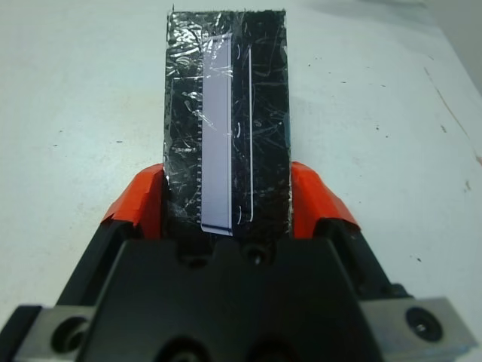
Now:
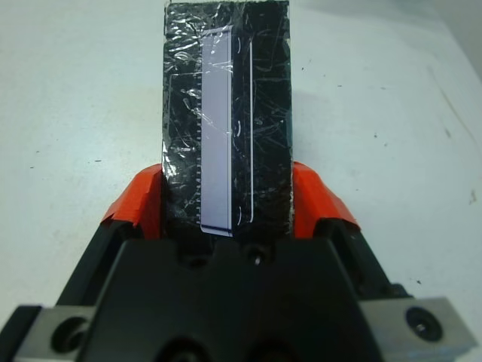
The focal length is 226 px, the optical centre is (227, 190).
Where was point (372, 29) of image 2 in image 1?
[370, 32]
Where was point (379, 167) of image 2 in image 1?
[379, 159]
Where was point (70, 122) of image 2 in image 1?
[87, 115]
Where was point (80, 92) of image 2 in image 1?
[96, 88]
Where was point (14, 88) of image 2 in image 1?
[32, 84]
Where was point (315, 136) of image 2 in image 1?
[318, 130]
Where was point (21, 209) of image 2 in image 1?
[42, 195]
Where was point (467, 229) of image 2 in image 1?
[462, 217]
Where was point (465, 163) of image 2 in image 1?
[459, 156]
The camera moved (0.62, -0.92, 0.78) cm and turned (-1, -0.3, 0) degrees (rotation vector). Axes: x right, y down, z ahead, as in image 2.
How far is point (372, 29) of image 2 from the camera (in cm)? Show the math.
Same point in image 1: (370, 32)
Lens distortion: small
Corrected for the turn = (370, 32) rotated by (1, 0.3, 0) degrees = (373, 26)
Parallax in y = 26 - 29 = -3 px, too small to triangulate
Depth by eye: about 21.9 cm
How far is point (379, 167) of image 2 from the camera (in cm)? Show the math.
Same point in image 1: (379, 159)
Lens distortion: small
Corrected for the turn = (379, 159) rotated by (1, 0.3, 0) degrees = (381, 155)
Parallax in y = 155 - 167 = -12 px
Pixels from centre = 155 - 190 = -35 px
Depth = (focal length * move down - pixels from centre * move ahead) / parallax = (226 * (-0.92) - (-35) * 0.78) / (-12) = (-207.92 - (-27.3)) / (-12) = -180.62 / (-12) = 15.1 cm
